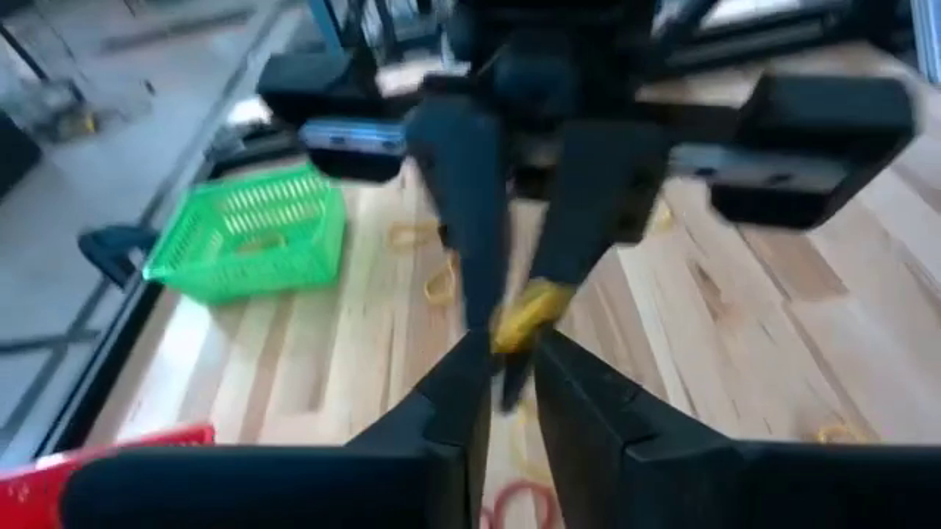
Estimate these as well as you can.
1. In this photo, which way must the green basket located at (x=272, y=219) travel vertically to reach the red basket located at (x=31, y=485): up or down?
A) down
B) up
A) down
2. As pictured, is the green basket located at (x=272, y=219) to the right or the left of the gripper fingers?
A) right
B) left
B) left
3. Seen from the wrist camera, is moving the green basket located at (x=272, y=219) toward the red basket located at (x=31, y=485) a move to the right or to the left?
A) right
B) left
B) left
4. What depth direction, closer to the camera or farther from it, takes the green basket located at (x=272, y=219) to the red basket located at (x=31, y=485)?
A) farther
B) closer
B) closer
